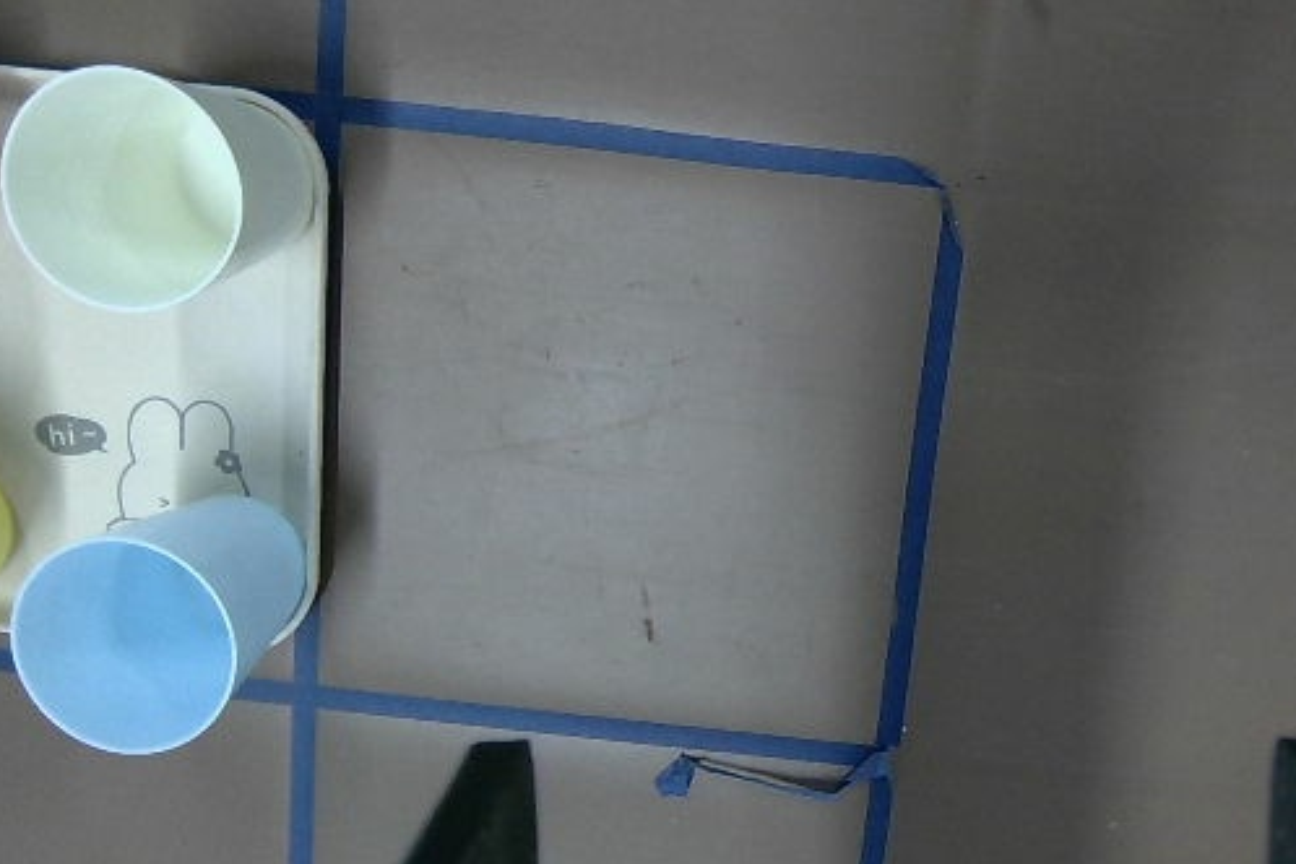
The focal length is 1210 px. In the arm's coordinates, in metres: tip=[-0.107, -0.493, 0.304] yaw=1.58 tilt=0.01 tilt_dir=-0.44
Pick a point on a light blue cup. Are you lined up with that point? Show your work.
Light blue cup: at (141, 625)
Where the gripper would land: (862, 381)
Offset right in the picture ≈ -0.275 m
Offset up in the picture ≈ -0.084 m
Picture right, in the arm's axes = (cos(yaw), sin(yaw)) = (cos(1.58), sin(1.58)) = (-0.009, 1.000)
Picture up, in the arm's axes = (-sin(yaw), cos(yaw)) = (-1.000, -0.009)
Move = offset right × picture right + offset up × picture up = -0.275 × (-0.009, 1.000) + (-0.084) × (-1.000, -0.009) = (0.086, -0.274) m
Target = tip + move = (-0.107, -0.493) + (0.086, -0.274) = (-0.021, -0.767) m
Distance to move = √(0.086² + (-0.274)²) = 0.287 m
Lined up (within 0.02 m)? 0.287 ≥ 0.02, so no
